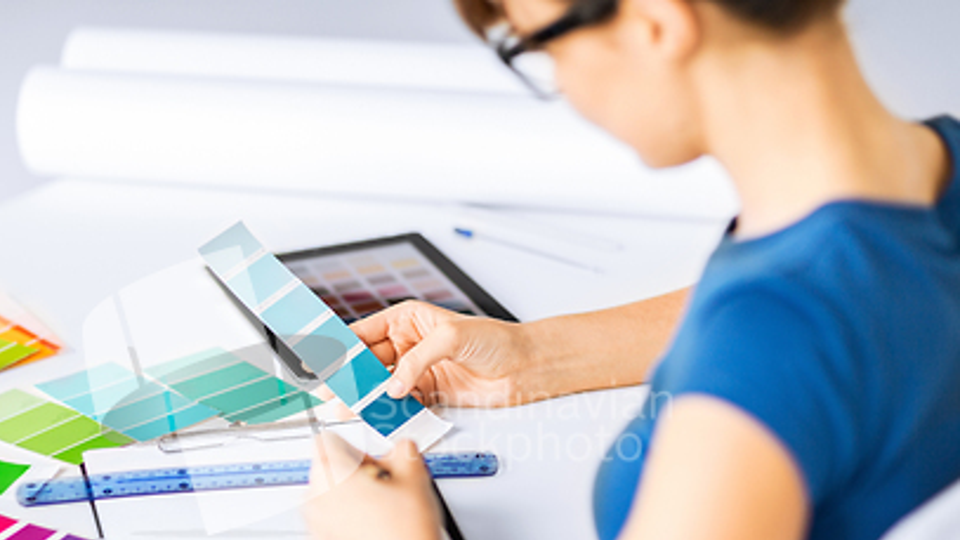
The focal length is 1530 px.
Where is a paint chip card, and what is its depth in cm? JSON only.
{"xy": [317, 336], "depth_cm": 103.6}
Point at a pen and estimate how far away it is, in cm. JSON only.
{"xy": [522, 248], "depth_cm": 125.2}
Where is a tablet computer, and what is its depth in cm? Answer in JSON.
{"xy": [390, 277], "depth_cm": 118.2}
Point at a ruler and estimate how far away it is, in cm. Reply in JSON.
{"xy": [220, 477], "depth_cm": 94.0}
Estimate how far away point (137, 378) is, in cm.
103.5
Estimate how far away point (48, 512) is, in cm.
92.8
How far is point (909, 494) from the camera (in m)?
0.770
